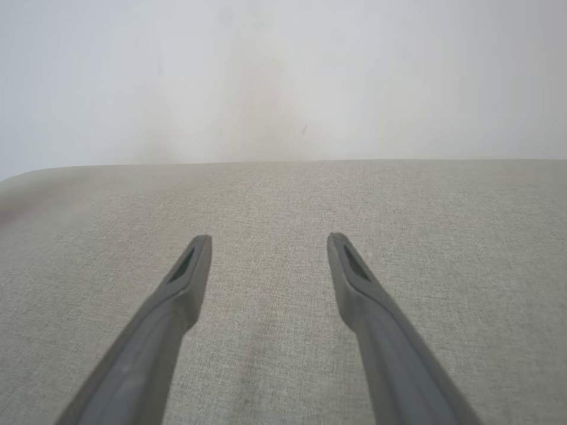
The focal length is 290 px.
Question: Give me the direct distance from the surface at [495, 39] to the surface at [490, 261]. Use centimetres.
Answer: 42.0 cm

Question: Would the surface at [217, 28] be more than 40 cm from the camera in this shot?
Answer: yes

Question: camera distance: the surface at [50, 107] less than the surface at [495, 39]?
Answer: no

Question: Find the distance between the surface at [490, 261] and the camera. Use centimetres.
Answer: 20.7 cm

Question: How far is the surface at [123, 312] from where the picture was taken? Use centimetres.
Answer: 20.1 cm

